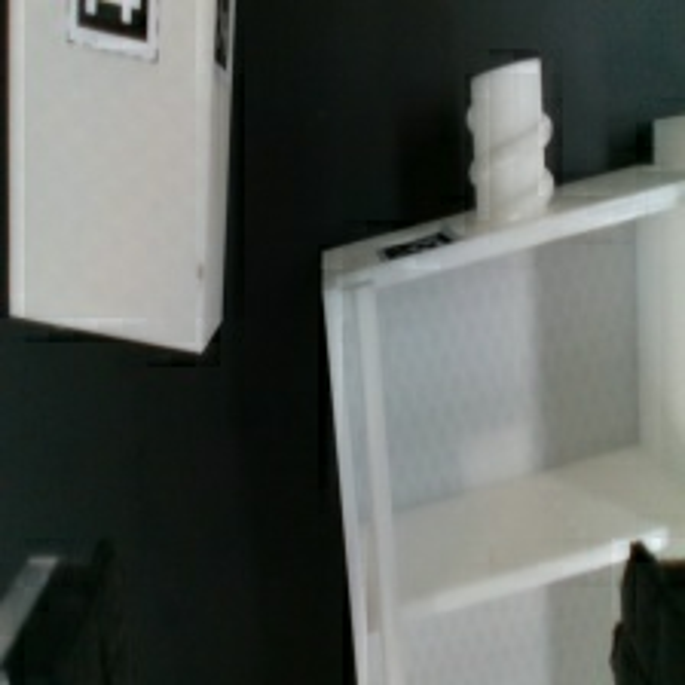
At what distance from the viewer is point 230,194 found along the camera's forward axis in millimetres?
177

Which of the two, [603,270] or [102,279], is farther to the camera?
[603,270]

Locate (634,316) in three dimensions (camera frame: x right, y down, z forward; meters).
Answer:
(0.112, -0.005, 0.189)

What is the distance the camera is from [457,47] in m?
0.176

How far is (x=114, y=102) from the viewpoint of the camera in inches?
5.61

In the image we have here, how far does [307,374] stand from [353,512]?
2.26 inches

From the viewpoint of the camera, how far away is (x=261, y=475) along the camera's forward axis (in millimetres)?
190

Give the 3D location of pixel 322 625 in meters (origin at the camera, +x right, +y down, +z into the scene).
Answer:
(-0.010, 0.066, 0.198)

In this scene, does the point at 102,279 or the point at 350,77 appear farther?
the point at 350,77

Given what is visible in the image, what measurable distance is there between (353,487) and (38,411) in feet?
0.418

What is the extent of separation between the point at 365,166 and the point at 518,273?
6.3 cm

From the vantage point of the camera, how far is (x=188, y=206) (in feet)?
0.482

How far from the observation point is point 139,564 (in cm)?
19.1

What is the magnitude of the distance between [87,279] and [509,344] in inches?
5.84

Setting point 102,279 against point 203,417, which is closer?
point 102,279

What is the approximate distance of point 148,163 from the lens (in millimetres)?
145

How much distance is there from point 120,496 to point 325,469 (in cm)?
7.9

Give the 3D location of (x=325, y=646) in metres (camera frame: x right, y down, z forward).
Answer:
(-0.009, 0.072, 0.199)

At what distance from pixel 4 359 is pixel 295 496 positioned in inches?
4.39

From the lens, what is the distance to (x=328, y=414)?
18.8 centimetres

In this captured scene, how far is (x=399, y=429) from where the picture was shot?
0.190 metres
